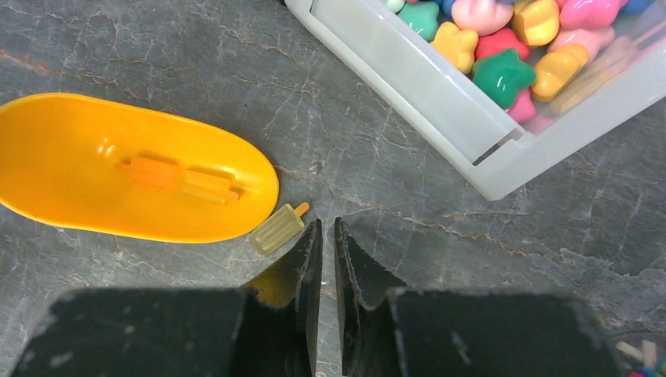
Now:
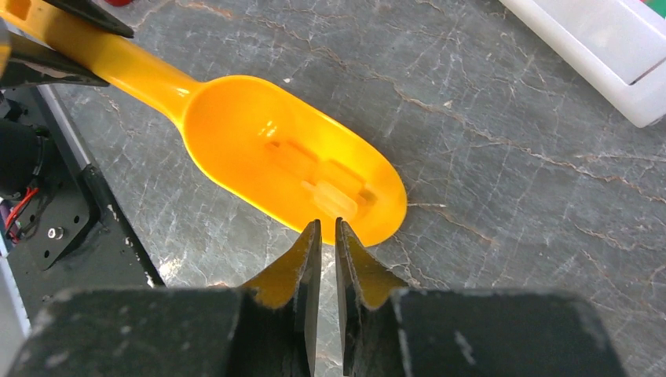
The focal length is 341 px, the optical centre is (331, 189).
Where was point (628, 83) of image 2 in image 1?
[472, 163]
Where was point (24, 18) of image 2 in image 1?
out of view
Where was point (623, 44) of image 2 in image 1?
[462, 124]
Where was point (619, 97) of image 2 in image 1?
[467, 174]
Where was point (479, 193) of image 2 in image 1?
hidden
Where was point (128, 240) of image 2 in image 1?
out of view
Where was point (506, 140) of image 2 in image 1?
[376, 205]
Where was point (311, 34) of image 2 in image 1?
[150, 91]
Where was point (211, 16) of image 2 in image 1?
[18, 69]
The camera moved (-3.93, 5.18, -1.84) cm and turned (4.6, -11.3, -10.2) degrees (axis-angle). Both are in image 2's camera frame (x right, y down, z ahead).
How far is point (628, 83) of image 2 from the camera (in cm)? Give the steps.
In image 1: (472, 163)
Lens distortion: small
Corrected for the turn = (472, 163) rotated by (-4.6, 11.3, 10.2) degrees = (559, 224)
Disparity in y = 224 − 83 = 141 px
Pixels from centre = 224 − 189 = 35 px
Depth = (focal length × move down − pixels from centre × move ahead) ÷ disparity = (341 × 5.18 − 35 × (-1.84)) ÷ 141 = (1766.38 − (-64.4)) ÷ 141 = 1830.78 ÷ 141 = 13.0 cm
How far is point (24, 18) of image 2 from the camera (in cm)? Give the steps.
In image 1: out of view, so can't triangulate
Depth ≈ 16.5 cm
